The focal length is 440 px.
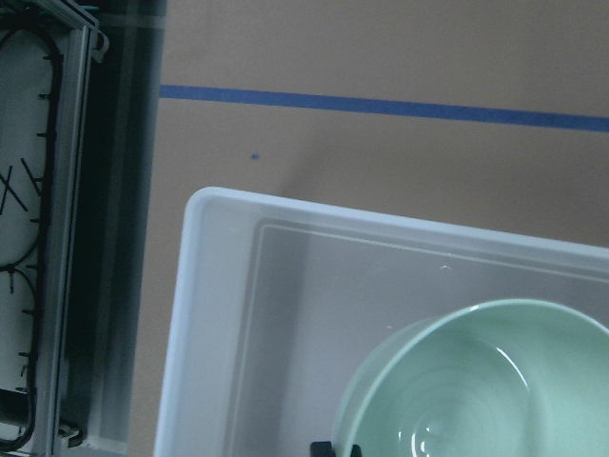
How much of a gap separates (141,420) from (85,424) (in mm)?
1095

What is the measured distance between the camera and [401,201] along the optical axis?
1.025ft

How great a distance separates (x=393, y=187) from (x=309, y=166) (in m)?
0.062

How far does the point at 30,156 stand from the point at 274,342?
110.9 cm

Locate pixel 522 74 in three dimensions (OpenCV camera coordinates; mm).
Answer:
(149, -107, 302)

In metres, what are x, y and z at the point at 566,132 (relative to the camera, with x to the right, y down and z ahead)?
(0.177, -0.066, 0.298)

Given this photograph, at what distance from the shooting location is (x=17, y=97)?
1.152m

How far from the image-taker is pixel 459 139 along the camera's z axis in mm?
308

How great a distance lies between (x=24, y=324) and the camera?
3.770 ft

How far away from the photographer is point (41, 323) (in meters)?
1.144

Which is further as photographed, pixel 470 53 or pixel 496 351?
pixel 470 53

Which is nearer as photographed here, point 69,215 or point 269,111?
point 269,111

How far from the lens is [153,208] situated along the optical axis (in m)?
0.336

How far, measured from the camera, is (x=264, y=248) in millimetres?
324

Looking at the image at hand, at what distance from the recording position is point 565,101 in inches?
11.74

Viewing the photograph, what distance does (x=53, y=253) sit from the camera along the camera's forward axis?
1.140 metres

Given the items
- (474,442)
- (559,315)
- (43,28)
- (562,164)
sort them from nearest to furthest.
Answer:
(559,315)
(474,442)
(562,164)
(43,28)

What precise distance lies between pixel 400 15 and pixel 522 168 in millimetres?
138

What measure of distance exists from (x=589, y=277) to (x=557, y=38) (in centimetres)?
16.3

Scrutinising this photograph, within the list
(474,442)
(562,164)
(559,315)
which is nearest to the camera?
(559,315)

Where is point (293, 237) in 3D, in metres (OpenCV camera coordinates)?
(-0.008, 0.005, 0.321)

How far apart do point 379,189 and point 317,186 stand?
0.044m
